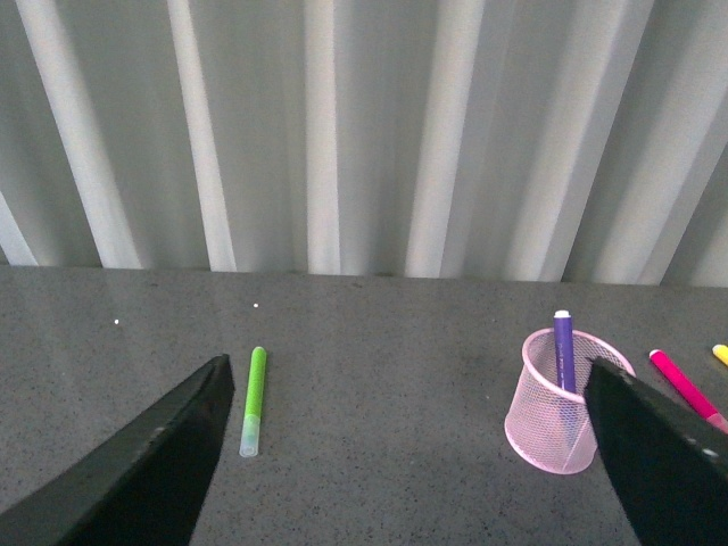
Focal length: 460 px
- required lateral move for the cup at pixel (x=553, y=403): Right
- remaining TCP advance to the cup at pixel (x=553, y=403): 18.5 centimetres
